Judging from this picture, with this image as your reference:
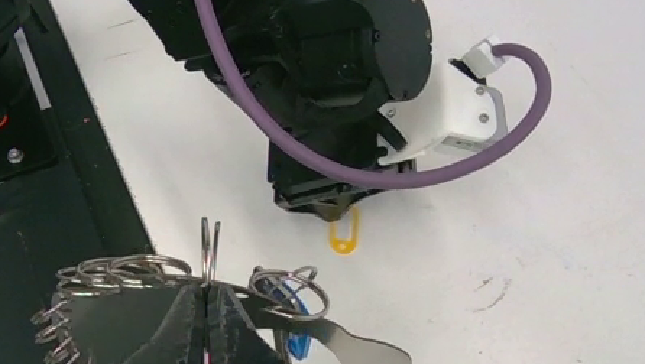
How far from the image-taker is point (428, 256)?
1.741ft

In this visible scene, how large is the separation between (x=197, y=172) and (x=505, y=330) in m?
0.281

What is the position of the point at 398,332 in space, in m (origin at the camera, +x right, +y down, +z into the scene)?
(0.056, 0.117, 0.490)

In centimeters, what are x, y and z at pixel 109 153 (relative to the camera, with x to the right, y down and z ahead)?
(-19.3, -2.6, 54.4)

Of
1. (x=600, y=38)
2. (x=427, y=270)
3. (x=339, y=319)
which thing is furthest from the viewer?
(x=600, y=38)

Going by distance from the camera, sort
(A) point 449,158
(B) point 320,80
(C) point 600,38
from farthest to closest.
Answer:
1. (C) point 600,38
2. (A) point 449,158
3. (B) point 320,80

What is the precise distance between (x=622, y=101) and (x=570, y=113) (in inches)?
2.20

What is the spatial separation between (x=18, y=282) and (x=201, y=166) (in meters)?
0.185

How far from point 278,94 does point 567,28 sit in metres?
0.445

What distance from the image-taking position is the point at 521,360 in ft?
1.622

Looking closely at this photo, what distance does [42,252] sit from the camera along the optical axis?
47.9 cm

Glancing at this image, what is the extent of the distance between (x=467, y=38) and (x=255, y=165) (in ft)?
0.883

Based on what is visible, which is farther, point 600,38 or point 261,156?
point 600,38

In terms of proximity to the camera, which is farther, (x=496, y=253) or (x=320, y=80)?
(x=496, y=253)

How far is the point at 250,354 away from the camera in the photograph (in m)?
0.096

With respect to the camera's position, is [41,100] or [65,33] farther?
[65,33]

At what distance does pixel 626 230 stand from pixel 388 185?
28.0cm

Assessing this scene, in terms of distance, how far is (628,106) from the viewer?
650 millimetres

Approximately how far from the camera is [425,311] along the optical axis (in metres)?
0.504

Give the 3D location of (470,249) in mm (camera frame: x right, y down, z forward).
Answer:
(119, 56, 540)

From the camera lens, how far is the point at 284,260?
0.509 m

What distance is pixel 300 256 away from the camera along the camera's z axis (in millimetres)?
514

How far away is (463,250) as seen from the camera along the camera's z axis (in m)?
0.539
